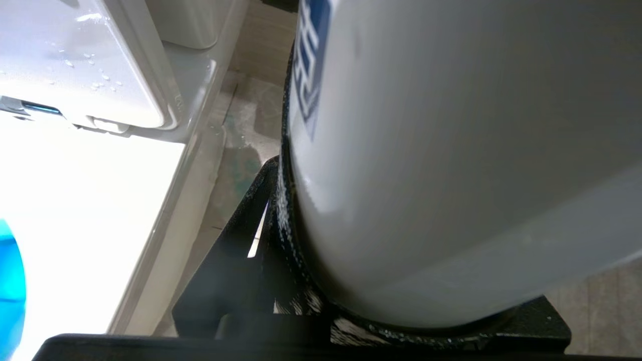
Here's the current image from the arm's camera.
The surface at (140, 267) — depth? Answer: Somewhere near 28 centimetres.
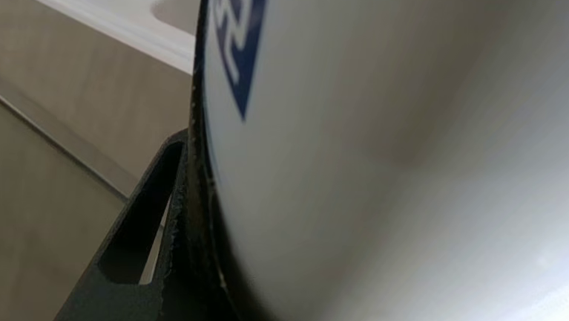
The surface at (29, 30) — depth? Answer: Somewhere near 69 centimetres.
